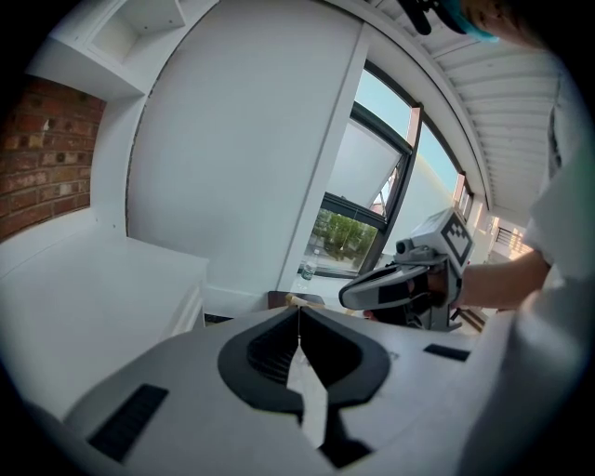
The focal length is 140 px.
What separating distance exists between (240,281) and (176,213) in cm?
56.1

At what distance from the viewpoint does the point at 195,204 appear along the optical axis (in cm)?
64.7

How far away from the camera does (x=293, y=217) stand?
800mm

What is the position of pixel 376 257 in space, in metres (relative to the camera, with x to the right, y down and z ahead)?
(0.861, 0.224, 1.397)

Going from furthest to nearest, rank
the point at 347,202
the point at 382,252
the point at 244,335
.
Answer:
the point at 382,252, the point at 347,202, the point at 244,335

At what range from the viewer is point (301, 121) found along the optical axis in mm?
631

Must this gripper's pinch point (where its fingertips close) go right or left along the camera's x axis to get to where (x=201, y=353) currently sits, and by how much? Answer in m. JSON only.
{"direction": "left", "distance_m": 0.050}

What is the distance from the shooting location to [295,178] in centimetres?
73.1

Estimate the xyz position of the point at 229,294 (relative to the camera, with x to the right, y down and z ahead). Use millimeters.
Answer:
(-460, 389, 850)

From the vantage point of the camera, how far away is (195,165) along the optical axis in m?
0.584

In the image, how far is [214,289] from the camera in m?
0.816

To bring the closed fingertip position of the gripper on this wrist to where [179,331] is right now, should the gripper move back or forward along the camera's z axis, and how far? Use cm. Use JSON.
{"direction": "forward", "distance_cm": 13.2}

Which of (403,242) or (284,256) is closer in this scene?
(403,242)

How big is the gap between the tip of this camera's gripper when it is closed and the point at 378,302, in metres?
0.086

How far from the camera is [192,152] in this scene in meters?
0.556

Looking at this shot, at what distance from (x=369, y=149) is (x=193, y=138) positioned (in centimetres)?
142.5

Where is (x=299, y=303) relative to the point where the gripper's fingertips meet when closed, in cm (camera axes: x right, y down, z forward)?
(0.0, 19.8, 38.6)

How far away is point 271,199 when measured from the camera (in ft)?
2.423

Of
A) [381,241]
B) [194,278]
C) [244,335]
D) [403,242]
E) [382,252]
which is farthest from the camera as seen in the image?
[382,252]

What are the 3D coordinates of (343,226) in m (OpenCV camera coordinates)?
(0.444, -0.098, 1.317)

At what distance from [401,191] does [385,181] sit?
0.209 metres

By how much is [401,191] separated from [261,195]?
136.6 centimetres

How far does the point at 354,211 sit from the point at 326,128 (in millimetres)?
723

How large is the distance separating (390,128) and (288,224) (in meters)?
1.363

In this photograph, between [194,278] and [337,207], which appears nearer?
[194,278]

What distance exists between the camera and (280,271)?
89.3 centimetres

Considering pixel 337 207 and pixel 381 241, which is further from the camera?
pixel 381 241
